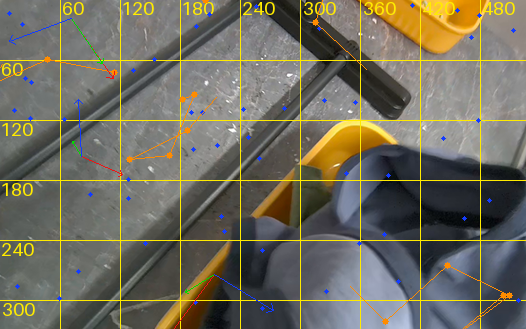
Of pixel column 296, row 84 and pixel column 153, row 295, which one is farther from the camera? pixel column 296, row 84
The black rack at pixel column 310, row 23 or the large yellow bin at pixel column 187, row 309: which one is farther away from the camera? black rack
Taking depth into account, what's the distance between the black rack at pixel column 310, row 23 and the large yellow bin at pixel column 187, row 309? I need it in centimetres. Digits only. 40.4
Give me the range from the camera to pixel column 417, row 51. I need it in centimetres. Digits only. 55.9
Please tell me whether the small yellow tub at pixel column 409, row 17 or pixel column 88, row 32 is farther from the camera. small yellow tub at pixel column 409, row 17
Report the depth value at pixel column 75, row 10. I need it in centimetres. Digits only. 47.9
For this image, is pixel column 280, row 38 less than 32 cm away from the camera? no
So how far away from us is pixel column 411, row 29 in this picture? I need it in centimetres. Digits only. 55.0
